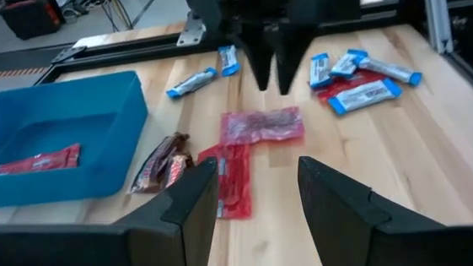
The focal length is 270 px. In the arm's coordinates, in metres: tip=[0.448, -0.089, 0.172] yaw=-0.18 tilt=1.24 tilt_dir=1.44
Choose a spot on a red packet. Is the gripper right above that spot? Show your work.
Red packet: at (234, 209)
Spot straight below the gripper: below the image
Offset right in the image ≈ -0.036 m
Offset up in the image ≈ 0.090 m
Image right, in the arm's axes = (cos(yaw), sin(yaw)) = (cos(-0.18), sin(-0.18)) = (0.984, -0.179)
Image up, in the arm's axes = (-sin(yaw), cos(yaw)) = (0.179, 0.984)
Move = offset right * image right + offset up * image up = -0.036 * (0.984, -0.179) + 0.090 * (0.179, 0.984) = (-0.019, 0.095) m
Goal = tip + move = (0.448, -0.089) + (-0.019, 0.095) = (0.429, 0.006) m
Length of the move = sqrt((-0.019)^2 + 0.095^2) = 0.097 m
Lined up (within 0.02 m)? 0.097 >= 0.02, so no
